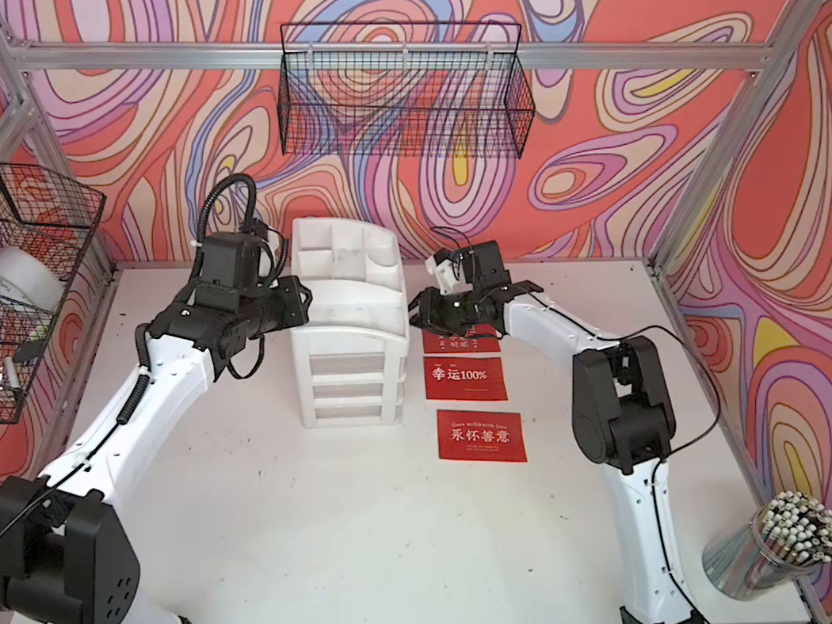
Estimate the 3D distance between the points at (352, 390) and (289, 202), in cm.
44.5
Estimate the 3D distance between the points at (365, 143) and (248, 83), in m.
0.229
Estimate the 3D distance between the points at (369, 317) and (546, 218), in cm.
52.7
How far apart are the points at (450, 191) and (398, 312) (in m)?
0.373
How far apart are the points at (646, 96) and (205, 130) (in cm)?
76.8
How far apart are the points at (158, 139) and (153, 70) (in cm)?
12.7
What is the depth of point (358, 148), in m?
1.074
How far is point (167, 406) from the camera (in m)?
0.522
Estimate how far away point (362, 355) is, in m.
0.831
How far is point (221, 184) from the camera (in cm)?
62.3
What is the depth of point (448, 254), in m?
1.004
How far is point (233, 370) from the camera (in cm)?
68.7
